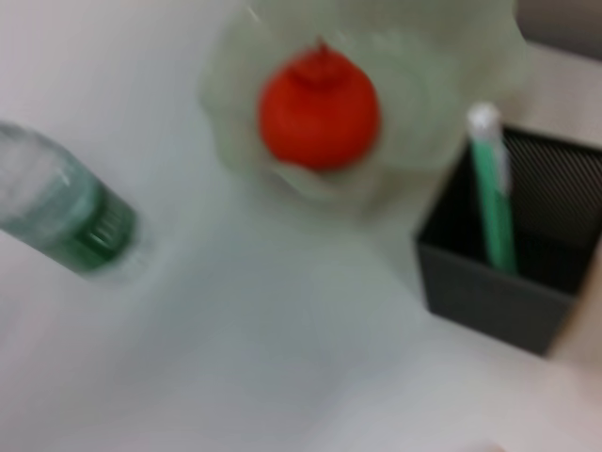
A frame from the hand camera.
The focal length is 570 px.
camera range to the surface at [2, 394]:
39 centimetres
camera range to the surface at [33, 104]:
53 centimetres
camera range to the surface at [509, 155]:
29 centimetres
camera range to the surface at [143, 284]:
41 centimetres
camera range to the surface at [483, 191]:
29 centimetres
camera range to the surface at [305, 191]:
35 centimetres
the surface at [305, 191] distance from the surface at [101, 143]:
22 centimetres
